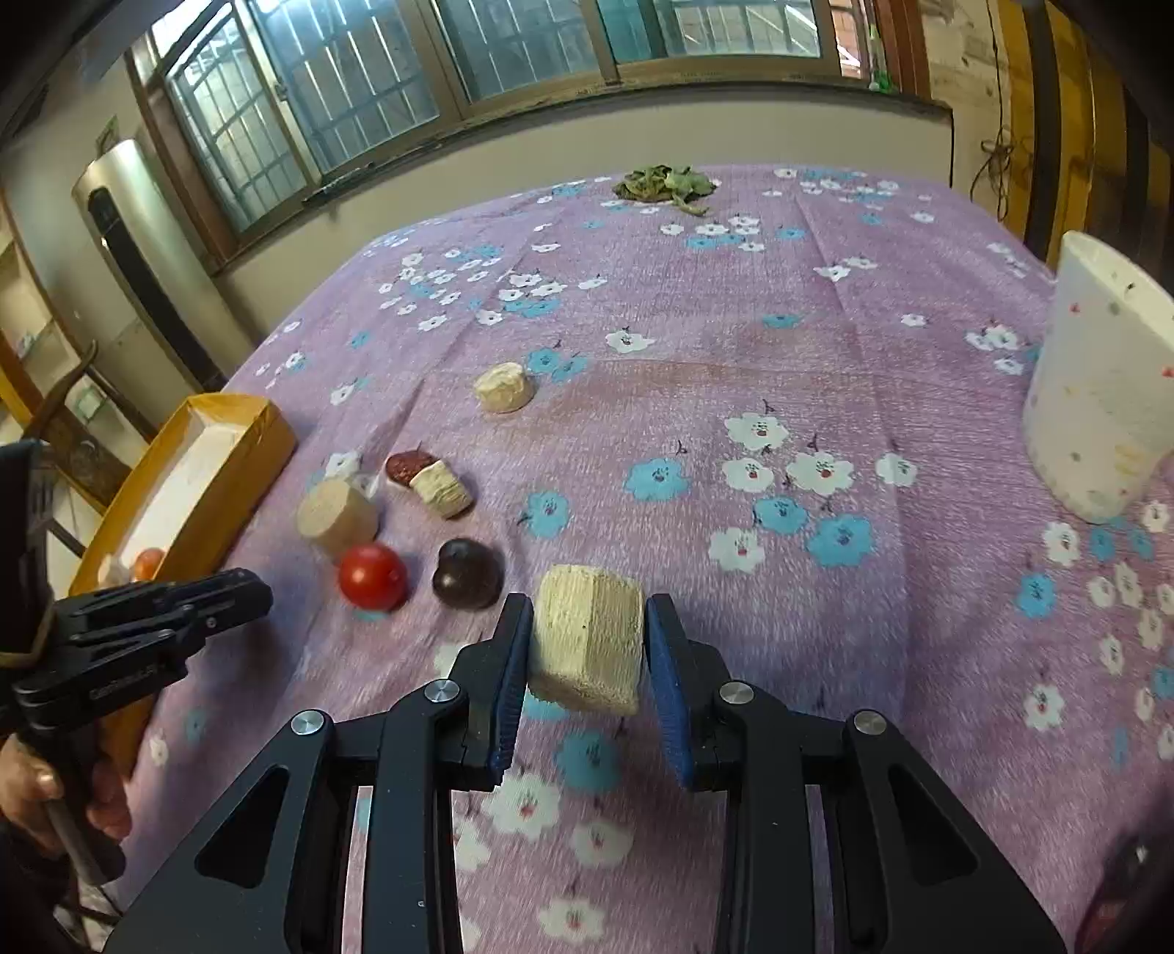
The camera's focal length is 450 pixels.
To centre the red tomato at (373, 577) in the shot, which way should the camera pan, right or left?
Left.
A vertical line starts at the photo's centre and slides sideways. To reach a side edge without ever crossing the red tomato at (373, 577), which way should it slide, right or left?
Right.
